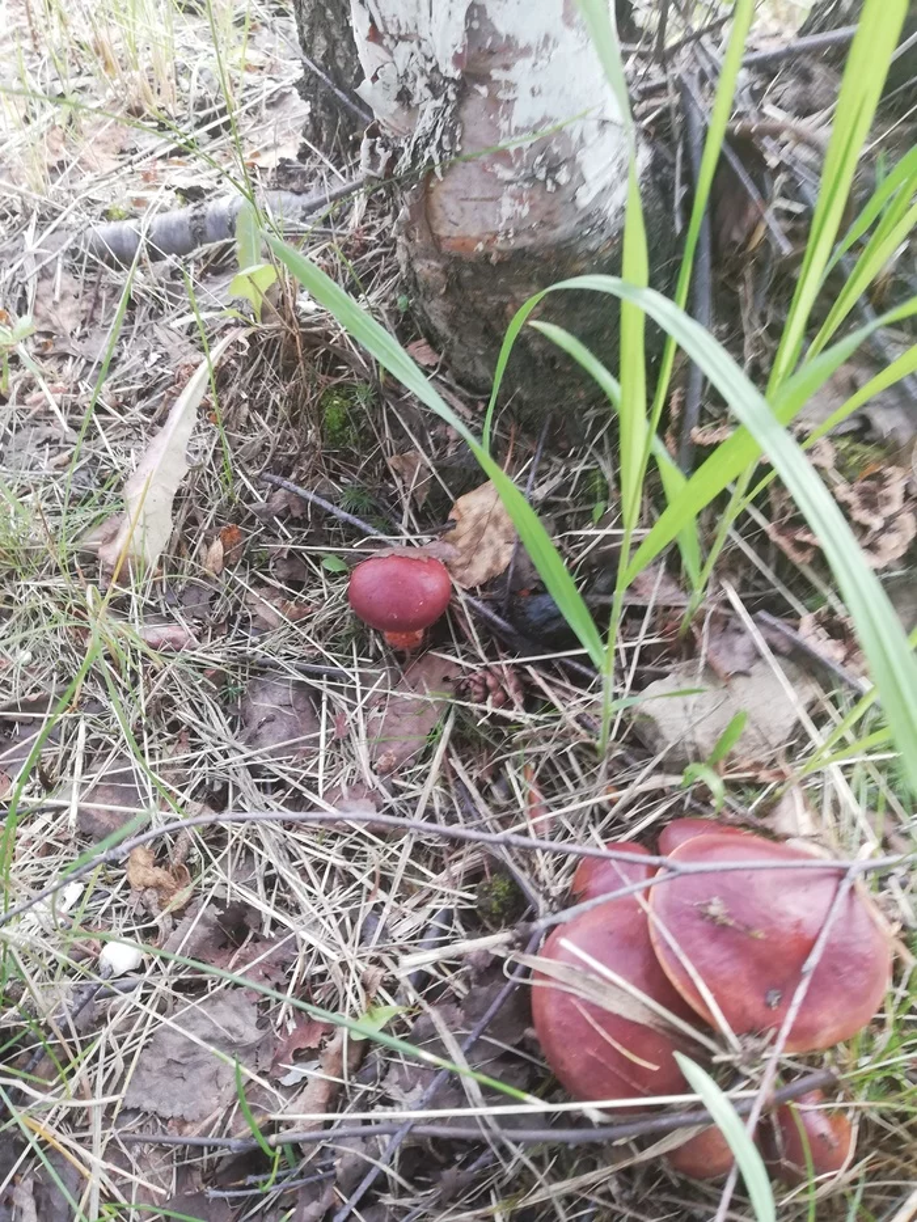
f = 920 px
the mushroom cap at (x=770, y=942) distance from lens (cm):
26.6
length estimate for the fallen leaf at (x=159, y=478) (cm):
12.5
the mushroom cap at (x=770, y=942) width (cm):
7.2
